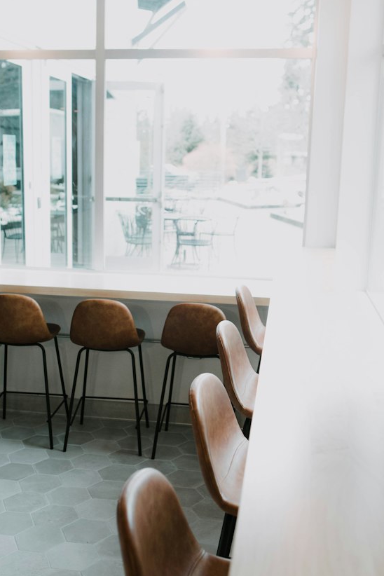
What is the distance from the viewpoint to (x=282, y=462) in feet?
4.78

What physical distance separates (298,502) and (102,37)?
3716mm

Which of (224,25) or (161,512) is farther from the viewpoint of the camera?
(224,25)

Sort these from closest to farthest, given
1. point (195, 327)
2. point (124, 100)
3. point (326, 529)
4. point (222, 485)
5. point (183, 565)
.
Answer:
point (326, 529) → point (183, 565) → point (222, 485) → point (195, 327) → point (124, 100)

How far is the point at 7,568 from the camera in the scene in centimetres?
259

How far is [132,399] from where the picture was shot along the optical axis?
4.34 metres

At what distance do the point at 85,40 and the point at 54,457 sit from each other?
2634mm

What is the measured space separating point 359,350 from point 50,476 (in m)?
1.83

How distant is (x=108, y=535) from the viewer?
2.87 metres

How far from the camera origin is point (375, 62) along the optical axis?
4033mm

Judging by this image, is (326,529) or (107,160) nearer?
(326,529)

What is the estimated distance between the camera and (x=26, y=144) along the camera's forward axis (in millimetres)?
4692

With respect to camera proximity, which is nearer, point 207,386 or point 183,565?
point 183,565

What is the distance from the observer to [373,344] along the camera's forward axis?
257 cm

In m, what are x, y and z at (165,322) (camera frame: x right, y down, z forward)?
(-0.16, 0.20, 3.90)

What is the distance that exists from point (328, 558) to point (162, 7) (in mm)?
3908

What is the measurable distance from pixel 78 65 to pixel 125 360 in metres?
1.96

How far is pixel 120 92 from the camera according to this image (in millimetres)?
4381

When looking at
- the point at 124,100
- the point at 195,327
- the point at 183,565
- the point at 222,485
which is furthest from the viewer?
the point at 124,100

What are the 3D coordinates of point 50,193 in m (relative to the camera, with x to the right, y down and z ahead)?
(-0.98, -0.65, 4.64)

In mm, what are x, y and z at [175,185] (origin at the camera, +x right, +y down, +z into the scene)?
(-111, -673, 4435)

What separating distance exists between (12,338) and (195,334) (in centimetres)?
106

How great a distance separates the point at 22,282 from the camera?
402cm
